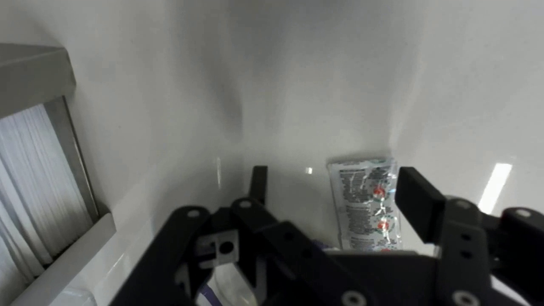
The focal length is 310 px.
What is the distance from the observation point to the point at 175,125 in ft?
0.623

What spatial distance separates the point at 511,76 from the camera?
150 mm

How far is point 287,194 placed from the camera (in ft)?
0.655

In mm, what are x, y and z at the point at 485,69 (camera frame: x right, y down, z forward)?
(102, -41, 150)

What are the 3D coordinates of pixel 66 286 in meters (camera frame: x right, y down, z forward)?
(-0.131, 0.084, 0.197)

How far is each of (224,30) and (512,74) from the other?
142 millimetres

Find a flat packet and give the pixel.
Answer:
(368, 206)

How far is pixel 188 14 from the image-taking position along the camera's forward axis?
0.160 metres

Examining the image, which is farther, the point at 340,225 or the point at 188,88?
the point at 340,225

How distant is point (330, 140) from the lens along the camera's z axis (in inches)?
7.03

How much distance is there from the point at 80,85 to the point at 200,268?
5.60 inches

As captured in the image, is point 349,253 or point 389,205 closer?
point 349,253

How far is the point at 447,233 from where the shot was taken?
95mm

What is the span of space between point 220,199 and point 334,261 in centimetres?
13.8

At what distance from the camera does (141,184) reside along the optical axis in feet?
0.703

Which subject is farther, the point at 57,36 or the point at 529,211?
the point at 57,36

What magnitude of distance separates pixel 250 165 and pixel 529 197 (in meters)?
0.160

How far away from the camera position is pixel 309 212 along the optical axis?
20.3 cm
